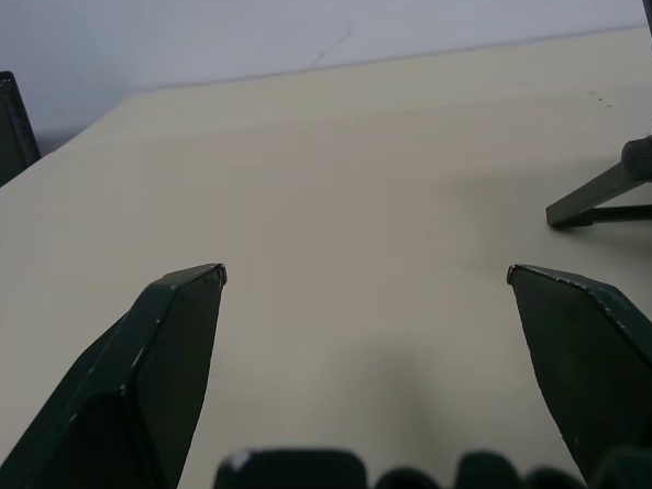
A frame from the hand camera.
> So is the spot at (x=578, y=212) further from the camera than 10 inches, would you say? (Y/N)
N
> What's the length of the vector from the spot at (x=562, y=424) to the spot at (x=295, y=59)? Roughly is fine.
24 inches
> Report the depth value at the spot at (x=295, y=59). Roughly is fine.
24 inches
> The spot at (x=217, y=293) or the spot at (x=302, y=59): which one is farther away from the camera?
The spot at (x=302, y=59)
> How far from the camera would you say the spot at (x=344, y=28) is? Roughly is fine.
23 inches
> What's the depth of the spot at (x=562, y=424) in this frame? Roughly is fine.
3 inches
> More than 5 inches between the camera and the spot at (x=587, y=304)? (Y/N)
N
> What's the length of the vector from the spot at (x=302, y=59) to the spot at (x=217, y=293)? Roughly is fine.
23 inches
